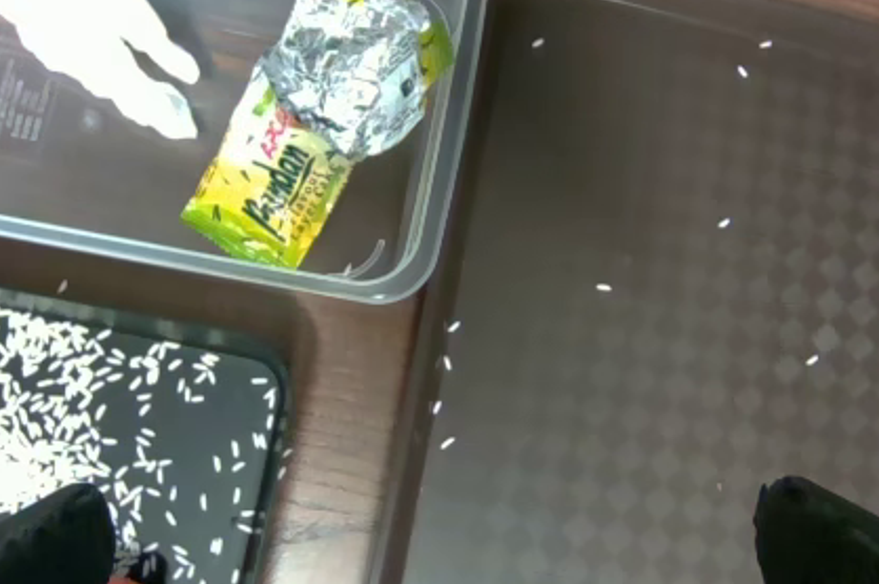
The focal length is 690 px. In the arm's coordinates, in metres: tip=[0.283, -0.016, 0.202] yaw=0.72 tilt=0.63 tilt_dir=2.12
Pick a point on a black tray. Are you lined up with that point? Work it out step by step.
Black tray: pixel (741, 307)
Going straight down, the gripper lands at: (376, 428)
Offset right in the image ~ 0.170 m
Offset up in the image ~ 0.056 m
Image right, in the arm's axes = (cos(yaw), sin(yaw)) = (cos(0.72), sin(0.72)) = (0.752, 0.659)
Image up, in the arm's axes = (-sin(yaw), cos(yaw)) = (-0.659, 0.752)
Move = offset right * image right + offset up * image up = 0.170 * (0.752, 0.659) + 0.056 * (-0.659, 0.752) = (0.091, 0.154) m
Target = tip + move = (0.283, -0.016) + (0.091, 0.154) = (0.374, 0.138) m
Distance to move = sqrt(0.091**2 + 0.154**2) = 0.179 m
Lined up (within 0.02 m)? 0.179 >= 0.02, so no
